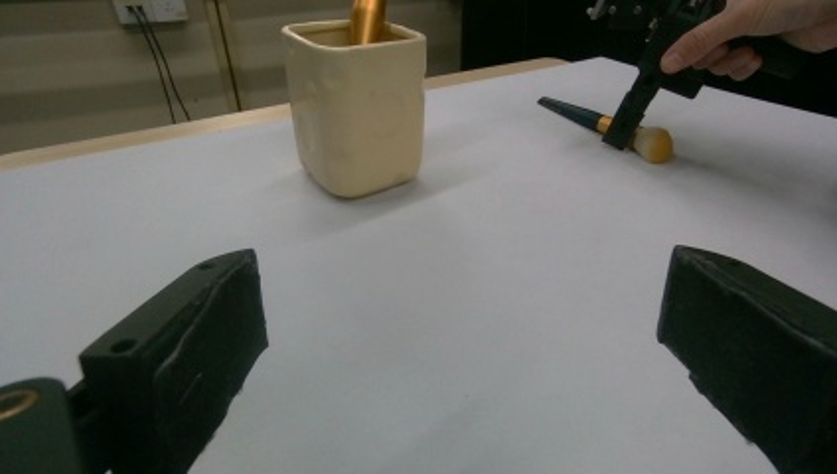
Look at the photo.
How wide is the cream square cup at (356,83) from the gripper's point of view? 96 mm
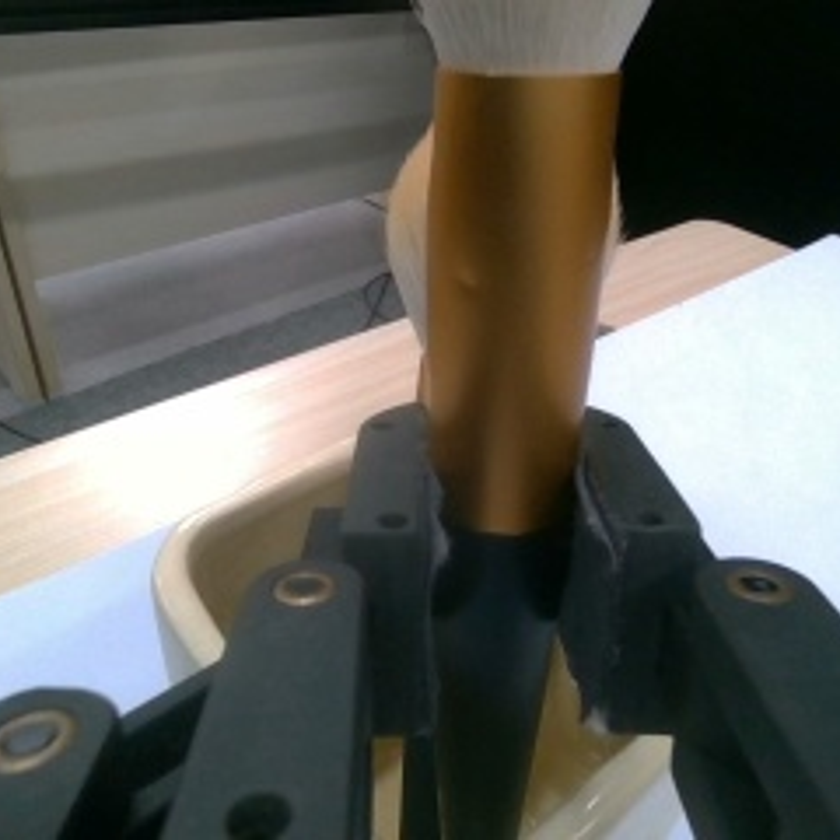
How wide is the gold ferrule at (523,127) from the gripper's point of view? 18 mm
